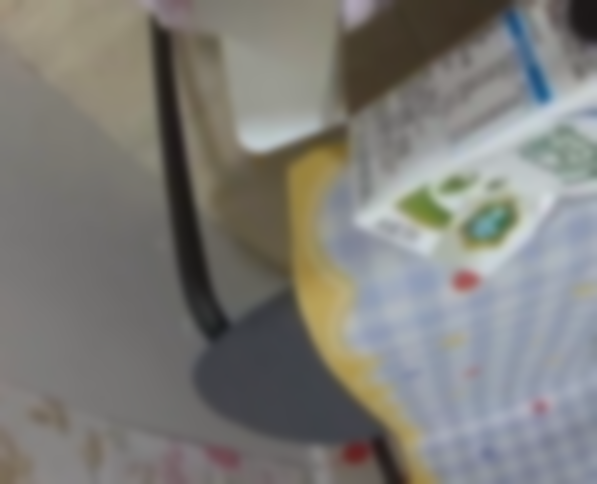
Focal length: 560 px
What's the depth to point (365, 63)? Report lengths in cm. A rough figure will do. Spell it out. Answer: Seventy-four centimetres.
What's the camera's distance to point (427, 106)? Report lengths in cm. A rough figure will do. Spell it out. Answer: Fifteen centimetres.
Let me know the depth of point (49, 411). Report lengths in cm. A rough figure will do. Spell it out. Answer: Fifty-two centimetres.
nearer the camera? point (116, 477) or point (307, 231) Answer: Point (307, 231).
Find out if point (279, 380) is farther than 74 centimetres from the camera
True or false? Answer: False.
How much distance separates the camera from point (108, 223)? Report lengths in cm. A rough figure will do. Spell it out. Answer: Seventy-two centimetres.
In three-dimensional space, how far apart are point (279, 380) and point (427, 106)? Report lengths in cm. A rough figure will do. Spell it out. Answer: Twenty-five centimetres.
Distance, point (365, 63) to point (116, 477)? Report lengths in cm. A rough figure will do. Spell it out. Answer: Sixty-two centimetres.
